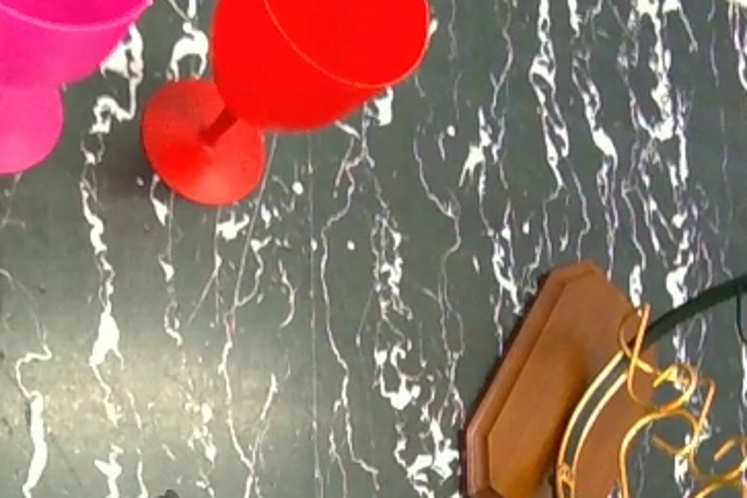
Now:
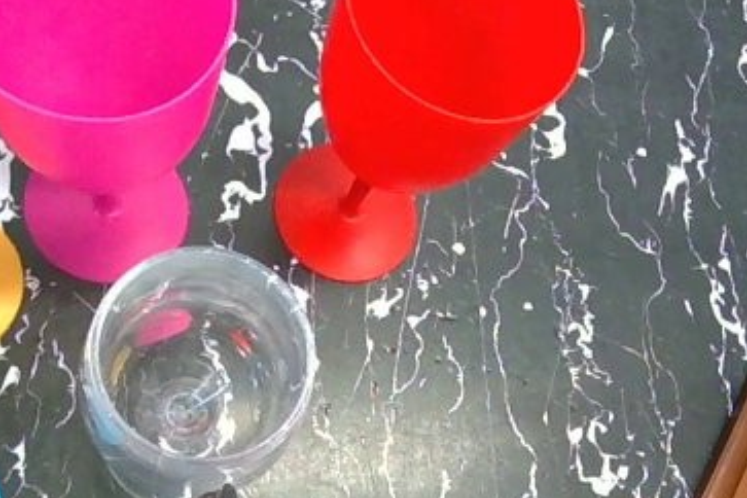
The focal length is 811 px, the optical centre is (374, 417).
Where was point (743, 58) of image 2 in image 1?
[534, 68]
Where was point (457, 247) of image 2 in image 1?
[297, 188]
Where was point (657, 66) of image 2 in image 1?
[468, 62]
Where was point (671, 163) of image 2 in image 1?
[473, 144]
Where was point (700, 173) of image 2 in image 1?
[494, 157]
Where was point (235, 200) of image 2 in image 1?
[106, 115]
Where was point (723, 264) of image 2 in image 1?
[505, 233]
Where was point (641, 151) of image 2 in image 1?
[450, 130]
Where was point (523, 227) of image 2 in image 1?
[352, 178]
